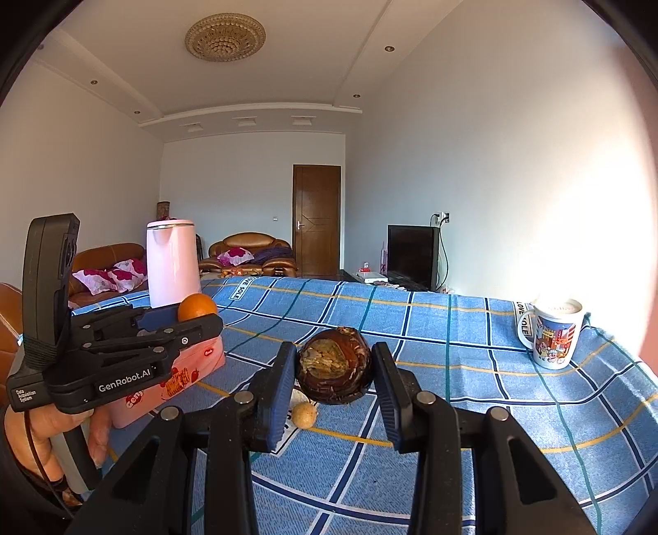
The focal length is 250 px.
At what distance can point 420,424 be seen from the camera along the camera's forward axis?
6.6 cm

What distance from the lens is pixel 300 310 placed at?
503 millimetres

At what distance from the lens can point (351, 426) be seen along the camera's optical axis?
219 millimetres

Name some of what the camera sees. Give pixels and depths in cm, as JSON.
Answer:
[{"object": "small pale fruit", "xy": [303, 415], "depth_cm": 21.1}, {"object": "dark brown round fruit", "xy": [334, 371], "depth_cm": 10.2}]

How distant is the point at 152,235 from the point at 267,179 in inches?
163.79

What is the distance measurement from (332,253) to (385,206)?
2.08m

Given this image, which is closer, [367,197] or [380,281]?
[380,281]

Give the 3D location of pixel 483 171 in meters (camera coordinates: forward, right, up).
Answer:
(1.207, 0.899, 0.667)

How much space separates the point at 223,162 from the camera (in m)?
3.87

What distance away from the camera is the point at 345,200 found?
14.846 feet

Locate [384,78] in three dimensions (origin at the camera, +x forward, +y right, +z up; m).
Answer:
(2.256, 0.626, 2.464)

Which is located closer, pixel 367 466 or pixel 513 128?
pixel 367 466

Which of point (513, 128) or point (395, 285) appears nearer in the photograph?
point (513, 128)

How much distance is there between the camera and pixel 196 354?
0.898 feet

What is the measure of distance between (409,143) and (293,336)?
7.477ft

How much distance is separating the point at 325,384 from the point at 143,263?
11.421 feet

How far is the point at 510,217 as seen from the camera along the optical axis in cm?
105.7

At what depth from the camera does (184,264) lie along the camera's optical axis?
1.602 feet
